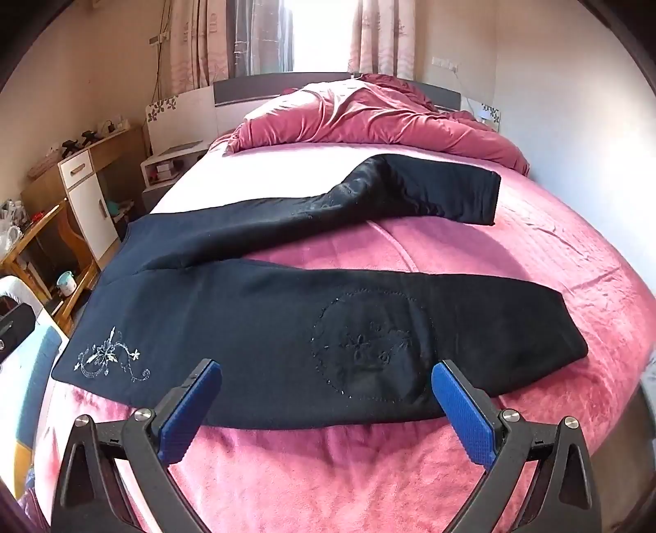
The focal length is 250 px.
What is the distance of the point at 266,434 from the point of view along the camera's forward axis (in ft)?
0.624

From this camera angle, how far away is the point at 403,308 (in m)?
0.281

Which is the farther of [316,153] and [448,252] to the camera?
[316,153]

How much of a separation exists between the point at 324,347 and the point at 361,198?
0.257 metres

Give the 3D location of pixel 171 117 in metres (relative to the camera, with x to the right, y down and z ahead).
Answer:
(-1.087, -1.167, 1.214)

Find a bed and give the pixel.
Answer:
[574, 263]

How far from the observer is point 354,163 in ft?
2.380

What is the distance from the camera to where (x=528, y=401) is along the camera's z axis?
0.632 ft

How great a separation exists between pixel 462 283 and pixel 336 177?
1.472 feet

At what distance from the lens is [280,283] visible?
1.005ft

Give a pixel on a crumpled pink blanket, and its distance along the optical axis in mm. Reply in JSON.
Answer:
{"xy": [369, 119], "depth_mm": 916}

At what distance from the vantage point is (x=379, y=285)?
0.306m

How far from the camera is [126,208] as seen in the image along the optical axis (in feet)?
4.344

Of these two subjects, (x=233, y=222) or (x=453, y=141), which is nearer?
(x=233, y=222)

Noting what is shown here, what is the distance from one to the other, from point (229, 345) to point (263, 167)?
63.3cm

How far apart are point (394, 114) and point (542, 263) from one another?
0.937 meters

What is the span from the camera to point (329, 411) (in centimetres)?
20.4

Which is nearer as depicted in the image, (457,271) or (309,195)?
(457,271)

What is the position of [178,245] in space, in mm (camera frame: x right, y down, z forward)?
(-224, -59, 330)
